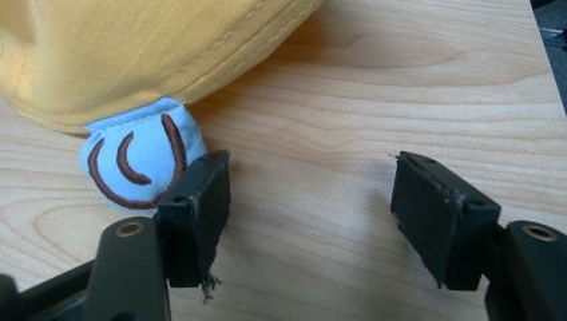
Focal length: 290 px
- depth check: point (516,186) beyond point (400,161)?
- yes
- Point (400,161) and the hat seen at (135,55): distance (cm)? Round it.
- Around 8cm.
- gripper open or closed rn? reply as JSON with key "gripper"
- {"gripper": "open"}
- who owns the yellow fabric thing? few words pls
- Can't tell from the photo
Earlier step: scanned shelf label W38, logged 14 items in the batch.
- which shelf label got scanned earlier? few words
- Shelf label W38
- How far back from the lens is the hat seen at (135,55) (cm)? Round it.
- Close to 8cm.
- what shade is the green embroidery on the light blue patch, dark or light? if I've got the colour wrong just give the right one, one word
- Brown
